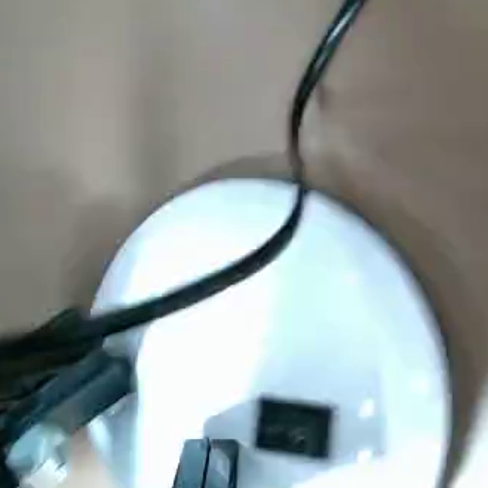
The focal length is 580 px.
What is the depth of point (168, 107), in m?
0.220
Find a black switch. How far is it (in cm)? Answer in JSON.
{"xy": [294, 427], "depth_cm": 17.9}
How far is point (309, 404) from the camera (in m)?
0.177
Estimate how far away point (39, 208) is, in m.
0.251
